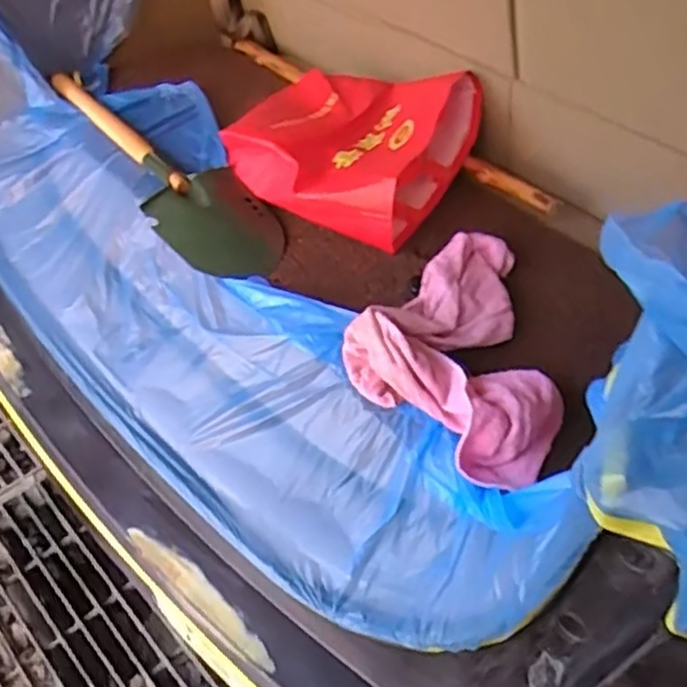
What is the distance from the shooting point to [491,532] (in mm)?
696

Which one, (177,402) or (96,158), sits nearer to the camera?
(177,402)

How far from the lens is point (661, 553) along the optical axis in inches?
17.88

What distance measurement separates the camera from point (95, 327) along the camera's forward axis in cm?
105.8

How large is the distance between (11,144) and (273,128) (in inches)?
21.65

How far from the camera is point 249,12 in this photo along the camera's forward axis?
1.457m

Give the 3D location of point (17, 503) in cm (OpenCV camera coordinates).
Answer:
(-73.2, 35.9, 156.8)

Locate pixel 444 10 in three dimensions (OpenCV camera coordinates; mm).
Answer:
(200, -658, 1380)

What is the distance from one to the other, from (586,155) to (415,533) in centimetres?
62.8

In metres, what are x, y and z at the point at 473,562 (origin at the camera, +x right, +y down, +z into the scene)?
(0.128, 0.216, 0.689)

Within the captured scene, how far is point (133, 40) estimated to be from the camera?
1.394 meters

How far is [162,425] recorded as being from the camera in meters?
0.975

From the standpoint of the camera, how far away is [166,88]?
4.343 ft

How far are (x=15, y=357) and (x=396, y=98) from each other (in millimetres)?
757

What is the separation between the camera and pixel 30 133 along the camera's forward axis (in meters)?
1.286

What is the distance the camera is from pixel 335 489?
859 millimetres

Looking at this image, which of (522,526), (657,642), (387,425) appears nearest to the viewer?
(657,642)

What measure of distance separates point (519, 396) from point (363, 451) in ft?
0.651

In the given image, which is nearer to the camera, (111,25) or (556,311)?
(556,311)

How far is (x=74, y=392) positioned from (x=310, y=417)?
1.348 feet

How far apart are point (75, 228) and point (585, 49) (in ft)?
2.735

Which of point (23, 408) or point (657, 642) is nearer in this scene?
point (657, 642)

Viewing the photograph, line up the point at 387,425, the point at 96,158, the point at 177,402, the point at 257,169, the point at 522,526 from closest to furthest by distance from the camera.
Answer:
the point at 522,526, the point at 387,425, the point at 177,402, the point at 257,169, the point at 96,158
